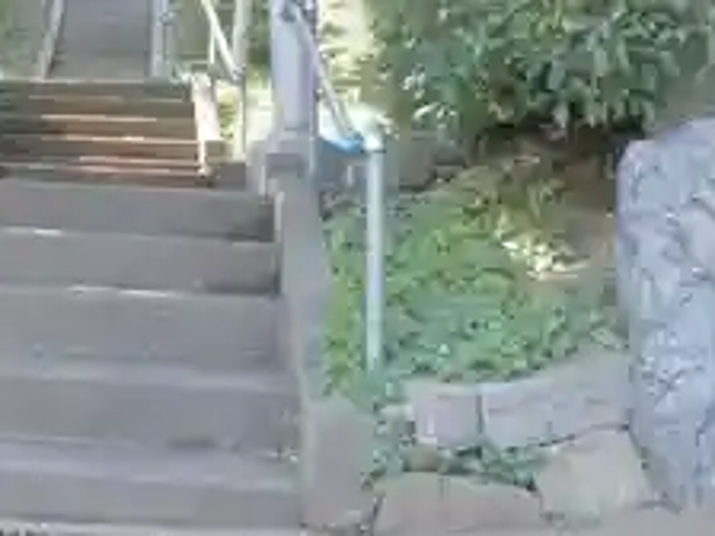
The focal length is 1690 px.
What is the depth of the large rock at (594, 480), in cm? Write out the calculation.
Opposite edges: (537, 492), (642, 462)
Real span ≈ 31.8 cm
Apparent span = sqrt((642 - 537)^2 + (492 - 462)^2) = 109 px
Depth = focal length * real span / apparent span = 1690 * 31.8 / 109 = 493.0 cm
